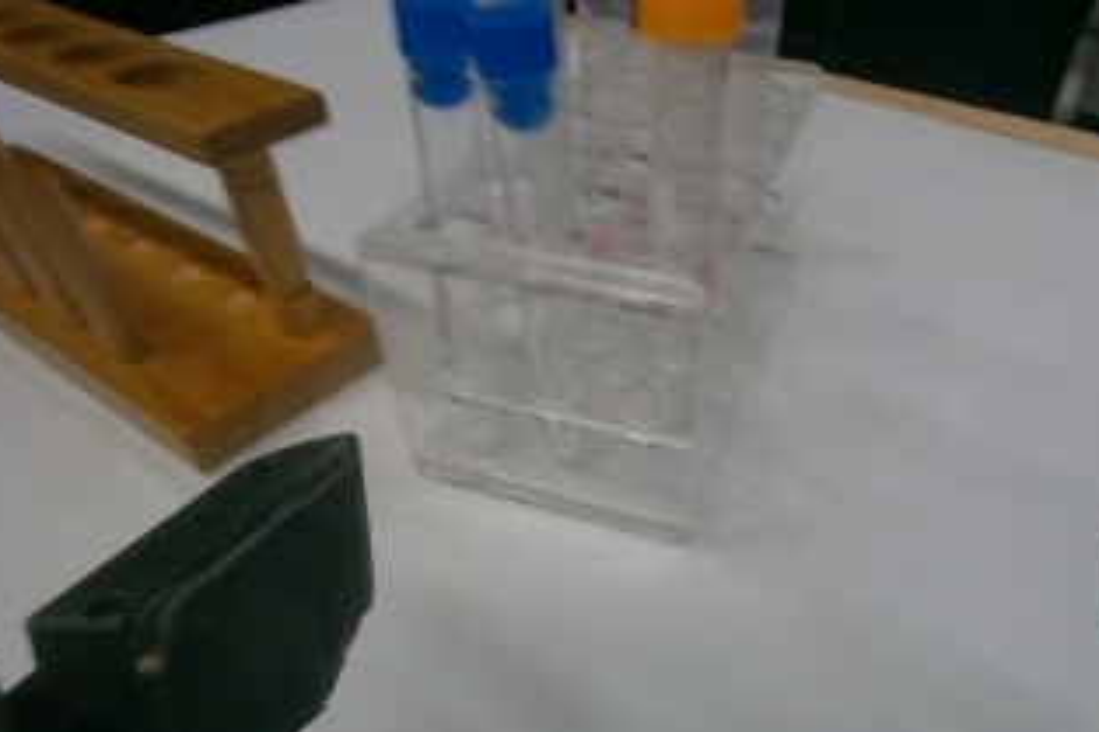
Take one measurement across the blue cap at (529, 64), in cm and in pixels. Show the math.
Physical size ~ 1.4 cm
Edges: (480, 70), (557, 61)
Size in the image = sqrt((557 - 480)**2 + (70 - 61)**2) = 78 px
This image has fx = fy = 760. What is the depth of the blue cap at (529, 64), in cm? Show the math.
Distance = focal length * physical size / size in the image = 760 * 1.4 / 78 = 13.6 cm
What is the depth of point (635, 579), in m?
0.185
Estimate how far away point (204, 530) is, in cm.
6.4
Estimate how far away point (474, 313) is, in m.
0.168
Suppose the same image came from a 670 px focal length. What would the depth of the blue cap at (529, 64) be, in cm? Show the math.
Distance = focal length * physical size / size in the image = 670 * 1.4 / 78 = 12.0 cm
